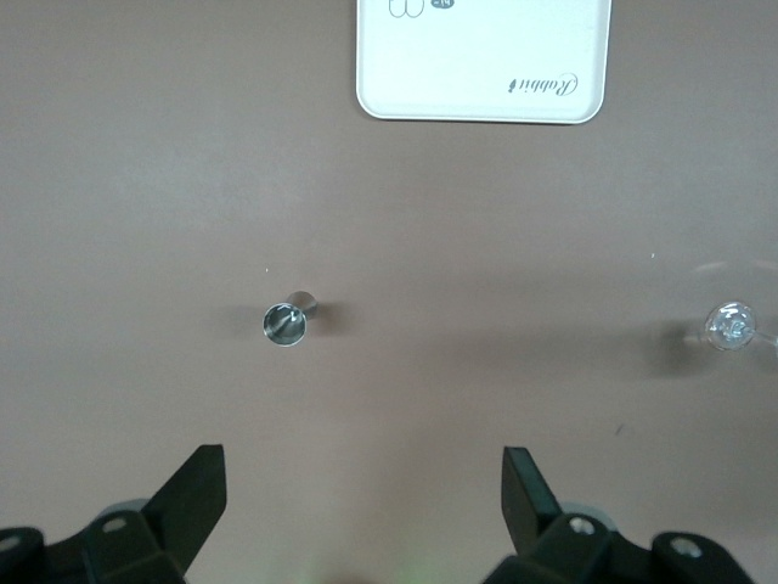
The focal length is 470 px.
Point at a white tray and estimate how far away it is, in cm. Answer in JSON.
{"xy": [435, 60], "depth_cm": 57.9}
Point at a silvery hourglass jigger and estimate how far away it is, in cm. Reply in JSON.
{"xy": [287, 316], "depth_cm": 51.7}
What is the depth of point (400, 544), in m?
0.68
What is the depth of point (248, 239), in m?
0.61
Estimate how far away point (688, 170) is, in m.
0.61
